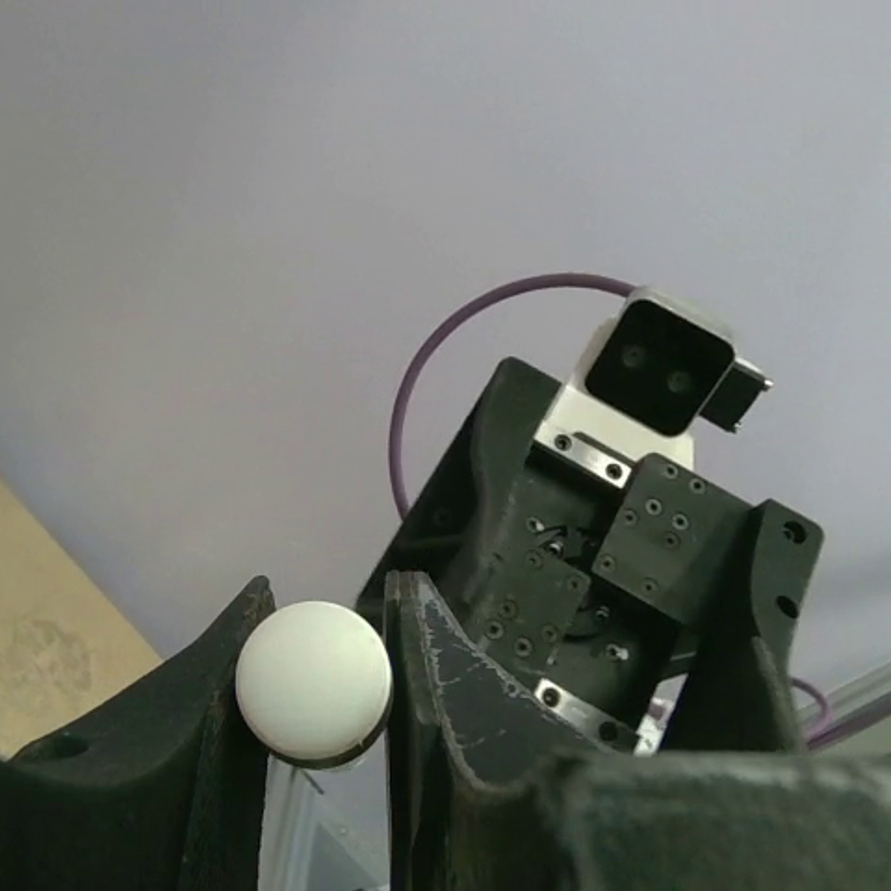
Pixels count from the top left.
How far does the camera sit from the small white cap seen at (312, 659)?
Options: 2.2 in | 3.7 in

3.7 in

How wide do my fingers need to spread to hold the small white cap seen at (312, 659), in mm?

20 mm

